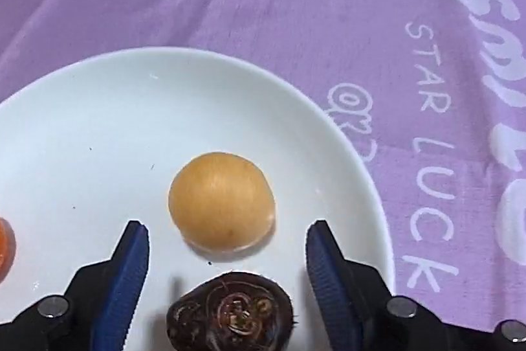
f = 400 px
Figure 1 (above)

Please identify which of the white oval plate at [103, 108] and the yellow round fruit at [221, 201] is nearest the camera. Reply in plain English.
The yellow round fruit is nearer the lens.
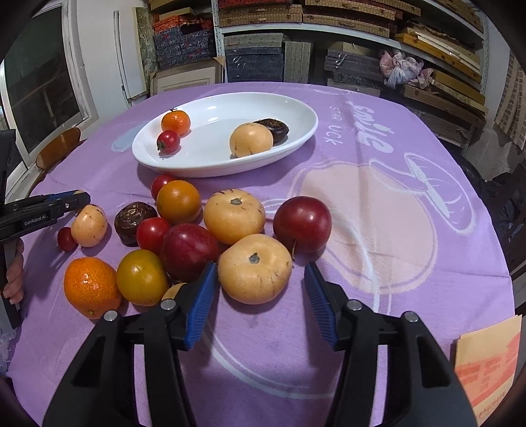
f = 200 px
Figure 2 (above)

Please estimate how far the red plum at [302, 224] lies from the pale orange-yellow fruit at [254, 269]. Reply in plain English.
Around 41 millimetres.
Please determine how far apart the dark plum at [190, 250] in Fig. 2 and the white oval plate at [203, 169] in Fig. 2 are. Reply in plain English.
Best guess: 84 millimetres.
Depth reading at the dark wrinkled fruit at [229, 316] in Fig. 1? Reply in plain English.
Depth: 135 millimetres.
